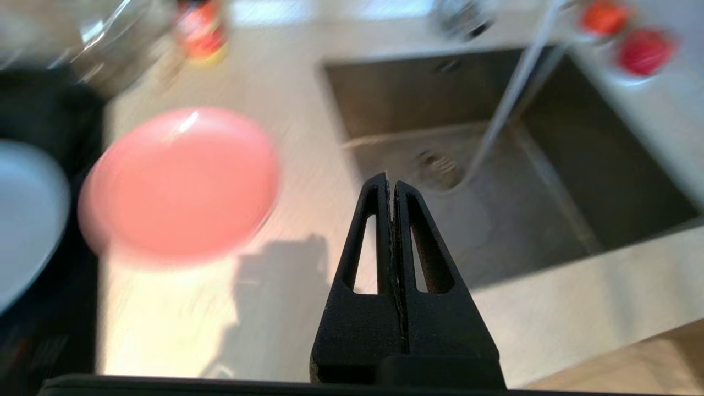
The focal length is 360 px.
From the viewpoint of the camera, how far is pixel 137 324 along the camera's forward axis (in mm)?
337

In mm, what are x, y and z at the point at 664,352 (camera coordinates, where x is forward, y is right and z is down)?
(1370, 1189, 573)

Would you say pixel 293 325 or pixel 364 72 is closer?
pixel 293 325

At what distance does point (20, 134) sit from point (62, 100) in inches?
2.46

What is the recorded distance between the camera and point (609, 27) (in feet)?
2.20

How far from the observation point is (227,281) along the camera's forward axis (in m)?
0.37

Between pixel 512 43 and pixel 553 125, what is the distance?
0.671 ft

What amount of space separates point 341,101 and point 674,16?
1.992 ft

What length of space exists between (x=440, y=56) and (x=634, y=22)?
39.7cm

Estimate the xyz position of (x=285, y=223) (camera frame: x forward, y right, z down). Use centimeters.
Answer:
(41.0, -7.7, 2.3)

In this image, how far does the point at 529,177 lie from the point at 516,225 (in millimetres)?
120

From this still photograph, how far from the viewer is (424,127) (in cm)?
77.3

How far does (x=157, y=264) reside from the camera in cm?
36.5

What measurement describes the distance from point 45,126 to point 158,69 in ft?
0.50

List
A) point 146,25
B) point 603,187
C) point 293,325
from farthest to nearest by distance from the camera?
point 603,187 > point 146,25 > point 293,325

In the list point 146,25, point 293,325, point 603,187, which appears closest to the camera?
point 293,325

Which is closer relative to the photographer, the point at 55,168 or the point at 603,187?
the point at 55,168

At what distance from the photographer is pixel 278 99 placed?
1.666ft

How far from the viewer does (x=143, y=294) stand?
351 millimetres

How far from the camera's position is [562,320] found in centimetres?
39.3

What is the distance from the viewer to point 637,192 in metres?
0.61

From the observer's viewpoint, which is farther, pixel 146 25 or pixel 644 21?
pixel 644 21

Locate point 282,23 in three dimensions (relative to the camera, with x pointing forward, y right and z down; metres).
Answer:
(0.600, -0.119, -0.302)
